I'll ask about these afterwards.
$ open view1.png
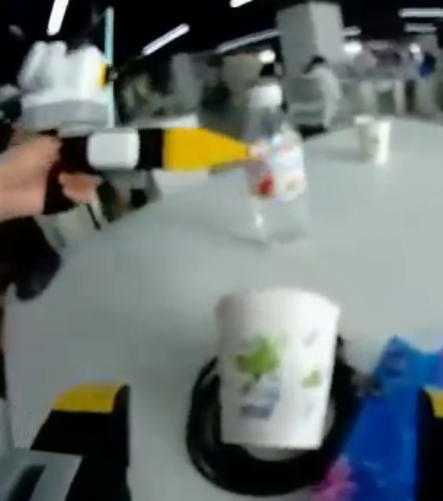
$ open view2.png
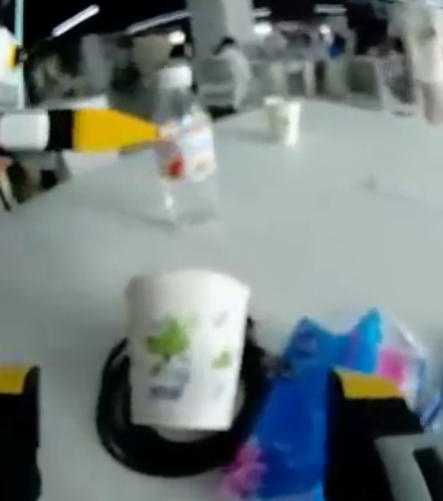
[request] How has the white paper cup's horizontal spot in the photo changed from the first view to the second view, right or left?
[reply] Left
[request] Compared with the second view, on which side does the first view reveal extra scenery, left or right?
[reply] Left
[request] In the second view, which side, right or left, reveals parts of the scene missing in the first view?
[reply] Right
